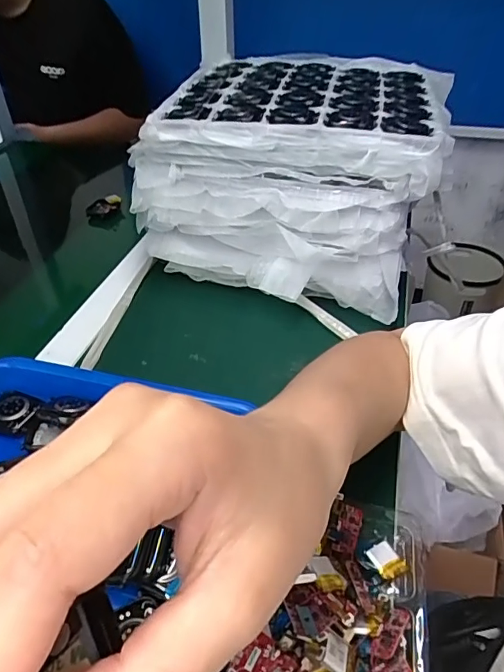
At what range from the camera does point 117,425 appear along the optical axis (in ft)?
0.40

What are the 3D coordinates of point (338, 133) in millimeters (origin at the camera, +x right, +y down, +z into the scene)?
(77, -179, 426)

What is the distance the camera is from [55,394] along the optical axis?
391 mm

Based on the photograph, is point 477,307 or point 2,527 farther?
point 477,307

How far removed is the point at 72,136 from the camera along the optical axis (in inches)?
39.66

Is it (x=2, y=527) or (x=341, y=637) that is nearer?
(x=2, y=527)

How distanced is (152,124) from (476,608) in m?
0.52

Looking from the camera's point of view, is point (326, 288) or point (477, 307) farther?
point (477, 307)

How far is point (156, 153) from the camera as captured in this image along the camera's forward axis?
480 mm

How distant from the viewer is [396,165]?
42.2 centimetres

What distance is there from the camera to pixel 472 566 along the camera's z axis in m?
0.74

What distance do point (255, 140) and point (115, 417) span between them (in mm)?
377

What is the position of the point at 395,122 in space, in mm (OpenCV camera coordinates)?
(127, -189, 428)

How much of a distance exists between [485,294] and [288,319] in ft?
2.84

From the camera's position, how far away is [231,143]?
1.480 ft

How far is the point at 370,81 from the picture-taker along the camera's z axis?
51.3cm

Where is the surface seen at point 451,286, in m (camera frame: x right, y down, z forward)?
(0.470, -0.116, 1.142)

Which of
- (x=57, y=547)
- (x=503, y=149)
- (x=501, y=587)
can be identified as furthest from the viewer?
(x=503, y=149)

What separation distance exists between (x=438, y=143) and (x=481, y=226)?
0.88m

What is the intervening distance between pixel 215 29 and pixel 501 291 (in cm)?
84.8

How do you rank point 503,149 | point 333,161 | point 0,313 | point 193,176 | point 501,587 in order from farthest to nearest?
1. point 0,313
2. point 503,149
3. point 501,587
4. point 193,176
5. point 333,161

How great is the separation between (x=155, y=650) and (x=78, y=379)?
1.002 ft

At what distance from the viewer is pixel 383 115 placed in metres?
0.45
